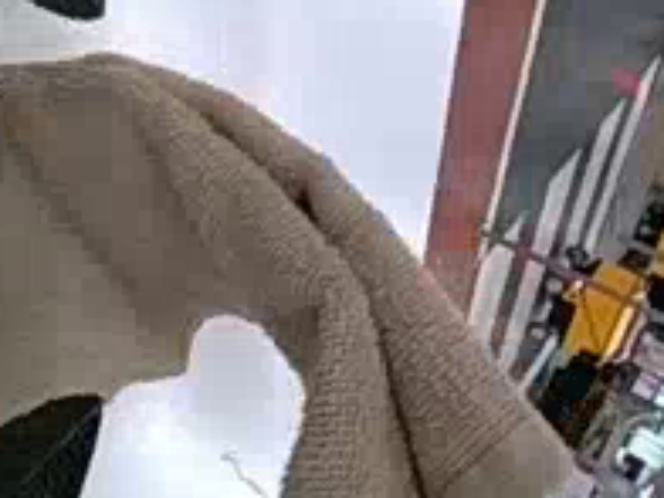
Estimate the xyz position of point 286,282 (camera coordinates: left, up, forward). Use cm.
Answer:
(1.1, -0.8, 18.8)

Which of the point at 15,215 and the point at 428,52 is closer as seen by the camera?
the point at 15,215

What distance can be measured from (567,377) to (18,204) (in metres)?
7.998

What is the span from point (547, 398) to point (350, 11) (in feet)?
25.687

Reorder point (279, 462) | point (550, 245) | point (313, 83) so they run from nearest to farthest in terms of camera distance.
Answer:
point (313, 83), point (279, 462), point (550, 245)

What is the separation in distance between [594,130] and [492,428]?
4821mm

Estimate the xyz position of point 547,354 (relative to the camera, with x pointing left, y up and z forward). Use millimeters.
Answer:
(-1983, -962, 6657)

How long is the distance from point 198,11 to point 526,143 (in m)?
3.466

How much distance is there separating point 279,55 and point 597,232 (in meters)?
6.217

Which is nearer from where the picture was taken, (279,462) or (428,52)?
(428,52)

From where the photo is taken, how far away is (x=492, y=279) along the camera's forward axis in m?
4.184

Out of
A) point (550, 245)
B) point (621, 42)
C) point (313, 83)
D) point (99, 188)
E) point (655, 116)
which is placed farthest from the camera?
point (655, 116)

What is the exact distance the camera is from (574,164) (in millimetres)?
4541

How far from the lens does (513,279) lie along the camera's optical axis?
451.9 centimetres

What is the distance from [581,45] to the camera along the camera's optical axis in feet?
11.857

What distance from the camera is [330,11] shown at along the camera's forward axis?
14.08 inches

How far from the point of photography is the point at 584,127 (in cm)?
437.2

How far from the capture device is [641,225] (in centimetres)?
758.0

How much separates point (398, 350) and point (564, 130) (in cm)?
409.6

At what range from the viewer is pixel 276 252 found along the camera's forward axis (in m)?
0.189

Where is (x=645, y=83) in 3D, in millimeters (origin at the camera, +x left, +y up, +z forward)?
(-2392, 1266, 5340)

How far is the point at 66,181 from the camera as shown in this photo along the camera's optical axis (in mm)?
231

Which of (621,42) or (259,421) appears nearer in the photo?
(259,421)
